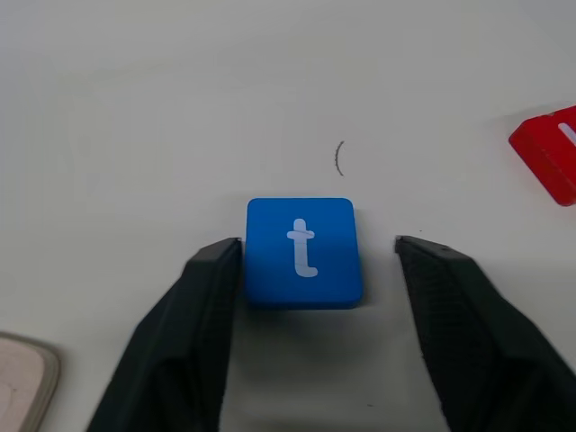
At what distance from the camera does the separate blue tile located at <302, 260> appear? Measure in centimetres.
10.1
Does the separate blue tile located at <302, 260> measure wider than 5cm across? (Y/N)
N
